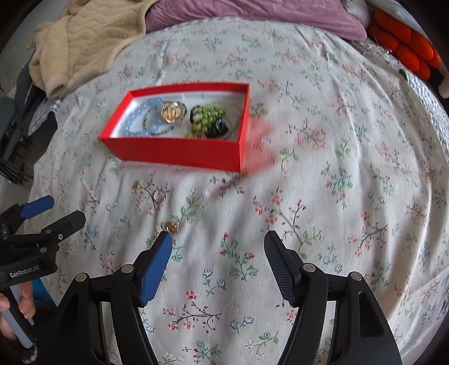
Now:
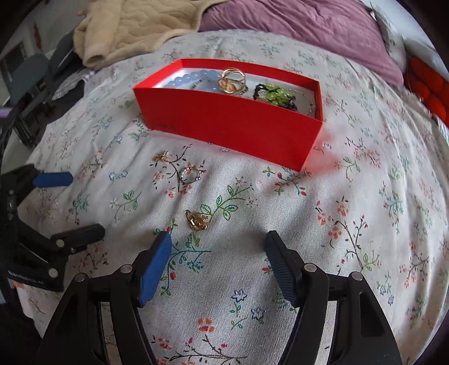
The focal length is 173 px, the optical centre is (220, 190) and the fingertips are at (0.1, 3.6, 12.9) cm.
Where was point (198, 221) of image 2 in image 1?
[171, 227]
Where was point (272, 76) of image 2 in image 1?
[208, 89]
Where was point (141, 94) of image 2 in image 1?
[106, 141]
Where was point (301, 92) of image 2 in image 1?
[232, 102]
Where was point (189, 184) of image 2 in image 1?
[160, 202]
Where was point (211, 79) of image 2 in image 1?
[157, 106]
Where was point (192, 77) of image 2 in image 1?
[142, 109]
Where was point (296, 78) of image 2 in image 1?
[229, 87]
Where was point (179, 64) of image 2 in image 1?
[130, 97]
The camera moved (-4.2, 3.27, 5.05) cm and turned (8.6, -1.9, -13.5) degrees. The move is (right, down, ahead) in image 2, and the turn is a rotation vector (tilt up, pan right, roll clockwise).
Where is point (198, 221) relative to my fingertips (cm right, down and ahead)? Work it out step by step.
In image 1: (171, 227)
Lens distortion: too large to triangulate
Estimated depth ~ 12.3 cm
Right of the camera = (x - centre x) * depth / focal length = (198 - 220) * 12.3 / 173 = -1.6 cm
Down from the camera = (y - centre y) * depth / focal length = (221 - 190) * 12.3 / 173 = 2.2 cm
Offset = (right, down, depth) - fingertips = (-1.6, 2.2, 12.3) - (0.1, 3.6, 12.9) = (-1.7, -1.4, -0.6) cm
Is that point where the fingertips would close? maybe
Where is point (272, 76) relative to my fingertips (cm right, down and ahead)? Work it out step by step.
In image 1: (208, 89)
Lens distortion: too large to triangulate
Estimated depth ~ 16.0 cm
Right of the camera ~ 6.0 cm
Down from the camera ~ -13.0 cm
Offset = (right, down, depth) - fingertips = (6.0, -13.0, 16.0) - (0.1, 3.6, 12.9) = (5.9, -16.6, 3.1) cm
Is that point where the fingertips would close? no
